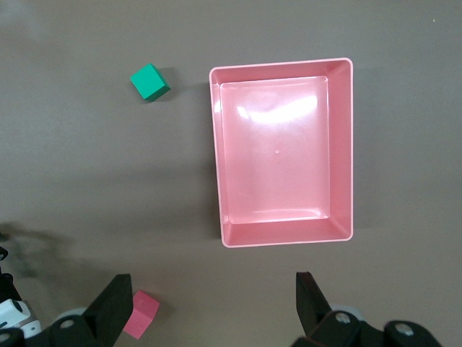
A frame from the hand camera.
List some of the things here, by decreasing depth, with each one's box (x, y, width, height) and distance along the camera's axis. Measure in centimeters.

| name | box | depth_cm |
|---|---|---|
| pink cube | [123, 291, 37, 48] | 61.1 |
| pink plastic tray | [209, 58, 144, 189] | 57.8 |
| green cube | [131, 64, 39, 37] | 51.9 |

